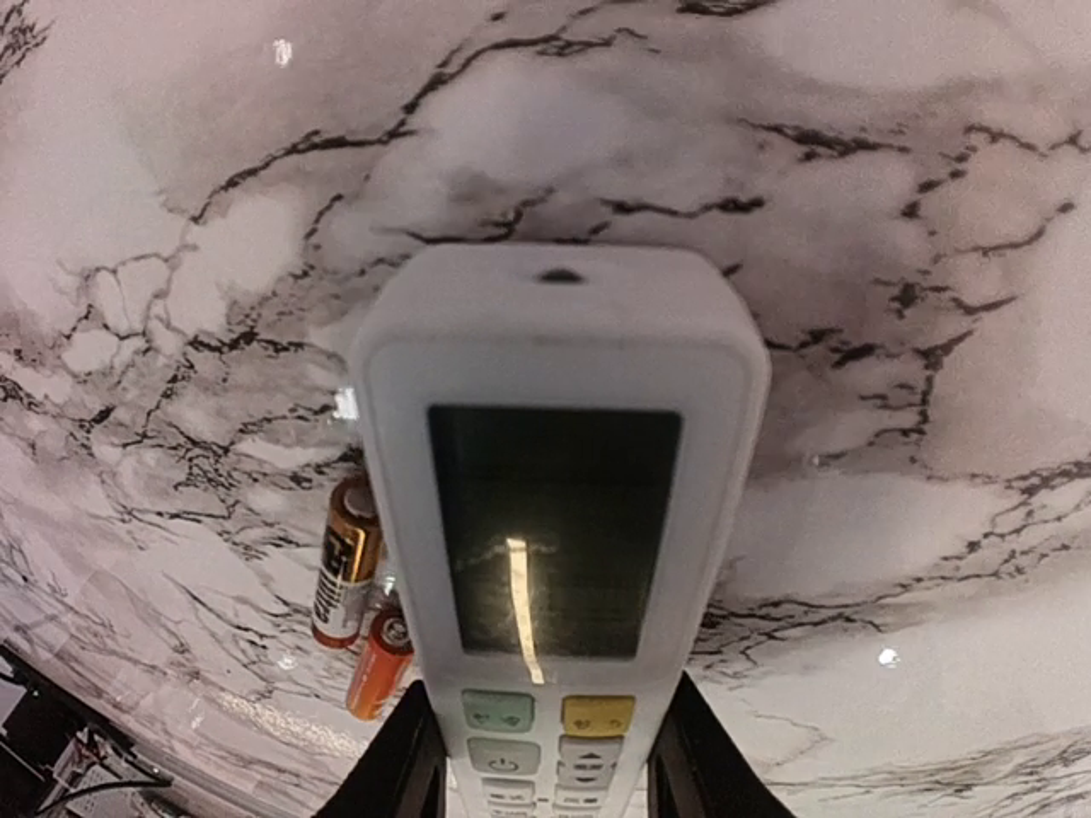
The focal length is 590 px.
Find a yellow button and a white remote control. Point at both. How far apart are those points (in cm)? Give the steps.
Yellow button: at (592, 716), depth: about 7.6 cm
White remote control: at (563, 399), depth: about 4.9 cm
Offset in the image plane: about 4.6 cm
Depth offset = 7.6 - 4.9 = 2.7 cm
Total distance = sqrt(offset in the image plane^2 + depth offset^2) = sqrt(4.6^2 + 2.7^2) = 5.3 cm
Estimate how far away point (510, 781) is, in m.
0.093
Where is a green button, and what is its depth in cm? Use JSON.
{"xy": [490, 711], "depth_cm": 7.7}
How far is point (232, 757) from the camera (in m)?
0.241
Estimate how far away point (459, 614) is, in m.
0.065
